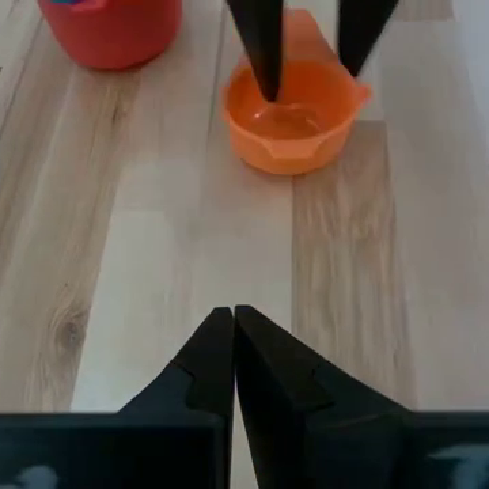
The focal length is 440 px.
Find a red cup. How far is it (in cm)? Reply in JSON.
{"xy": [114, 33], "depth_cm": 22.8}
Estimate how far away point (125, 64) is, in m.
0.251
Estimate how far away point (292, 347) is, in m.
0.081
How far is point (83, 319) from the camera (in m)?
0.191
